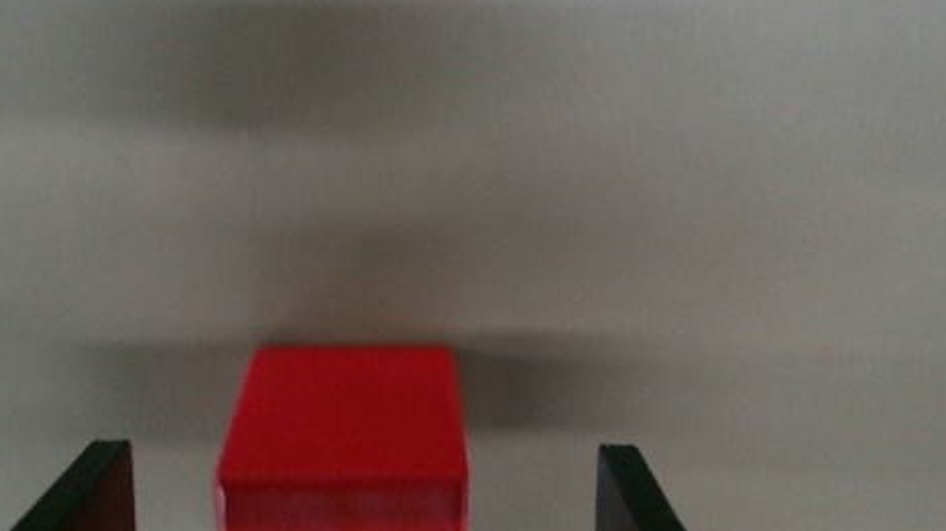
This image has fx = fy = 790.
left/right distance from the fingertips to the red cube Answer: 0.3 centimeters left.
